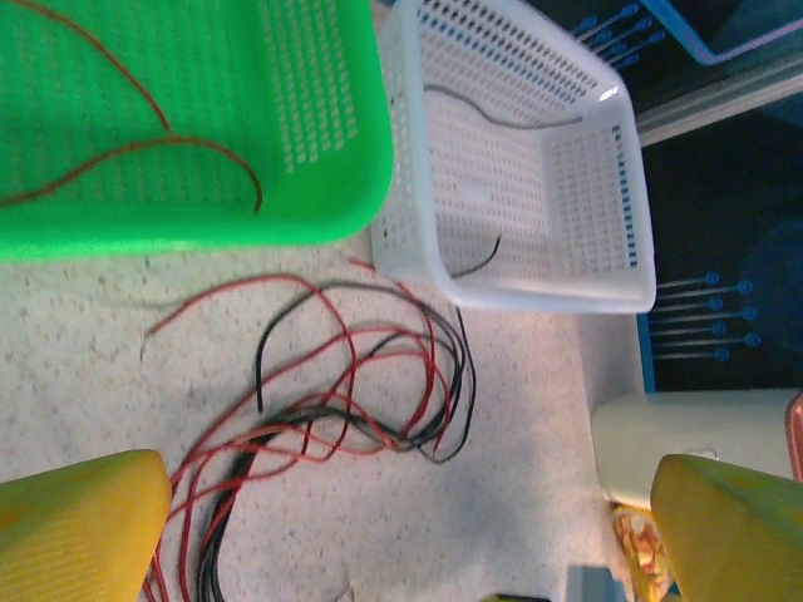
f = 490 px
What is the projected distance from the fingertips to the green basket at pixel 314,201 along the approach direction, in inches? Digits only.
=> 9.1
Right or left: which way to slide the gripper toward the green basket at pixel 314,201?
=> left
